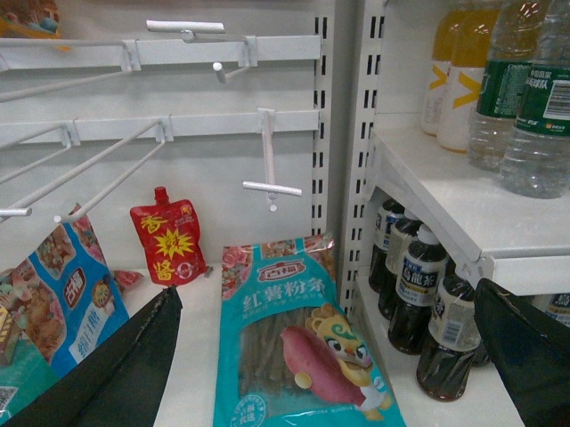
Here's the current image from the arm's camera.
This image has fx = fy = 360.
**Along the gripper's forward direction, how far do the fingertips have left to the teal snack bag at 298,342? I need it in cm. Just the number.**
22.4

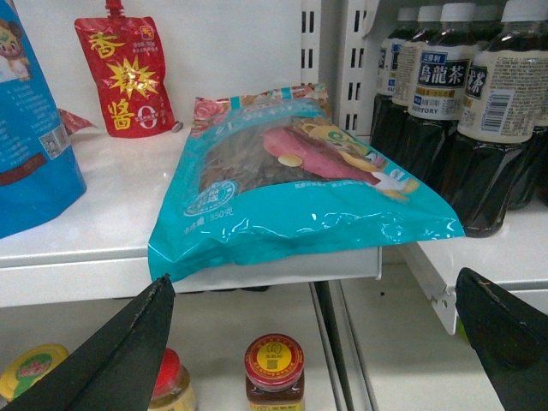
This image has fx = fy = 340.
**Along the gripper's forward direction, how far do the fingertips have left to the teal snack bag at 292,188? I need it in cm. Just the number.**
14.1

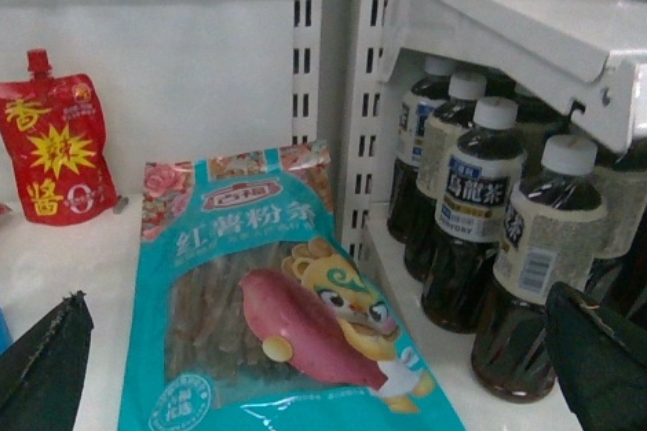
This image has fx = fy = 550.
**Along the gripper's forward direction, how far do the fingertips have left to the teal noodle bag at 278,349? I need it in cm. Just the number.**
17.6

